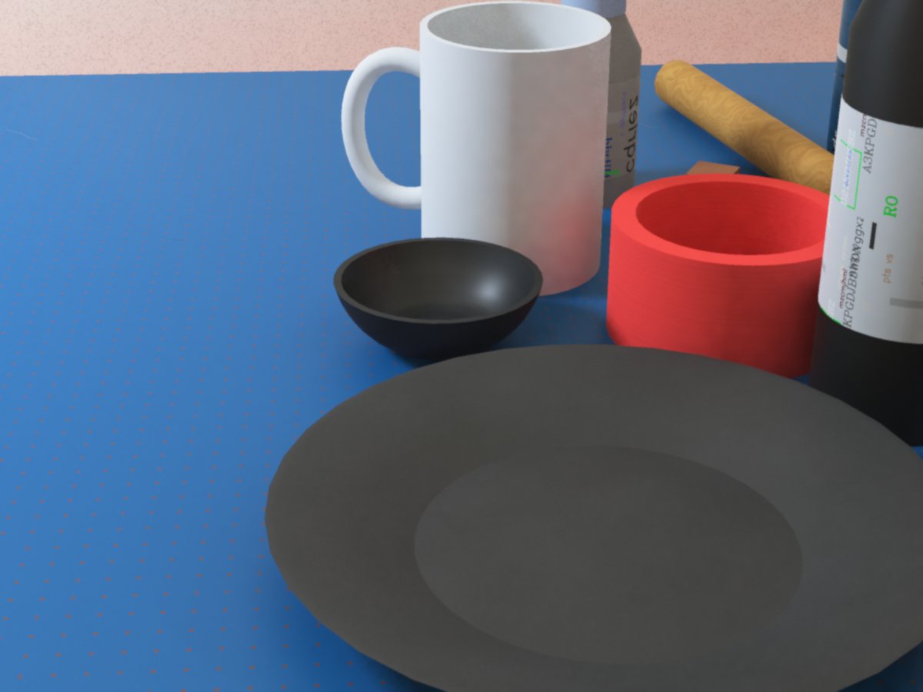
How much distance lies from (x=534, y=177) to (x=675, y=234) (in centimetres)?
6.5

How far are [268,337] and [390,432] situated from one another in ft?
0.37

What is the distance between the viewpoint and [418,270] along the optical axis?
64.3cm

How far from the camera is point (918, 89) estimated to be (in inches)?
19.45

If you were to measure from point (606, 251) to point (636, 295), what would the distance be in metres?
0.11

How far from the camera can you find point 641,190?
635 mm

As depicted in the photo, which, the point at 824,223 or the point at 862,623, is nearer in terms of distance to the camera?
the point at 862,623

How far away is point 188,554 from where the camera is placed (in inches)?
19.20

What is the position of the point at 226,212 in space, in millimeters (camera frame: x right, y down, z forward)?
(-110, -63, 741)

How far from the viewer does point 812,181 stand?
2.398ft

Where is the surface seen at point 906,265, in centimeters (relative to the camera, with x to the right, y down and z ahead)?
(14.6, -2.6, 51.9)

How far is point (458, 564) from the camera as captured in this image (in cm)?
47.6

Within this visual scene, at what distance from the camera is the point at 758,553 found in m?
0.48

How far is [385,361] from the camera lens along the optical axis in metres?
0.60

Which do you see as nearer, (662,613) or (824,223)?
(662,613)

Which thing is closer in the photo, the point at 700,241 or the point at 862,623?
the point at 862,623

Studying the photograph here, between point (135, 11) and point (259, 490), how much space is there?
1.978ft
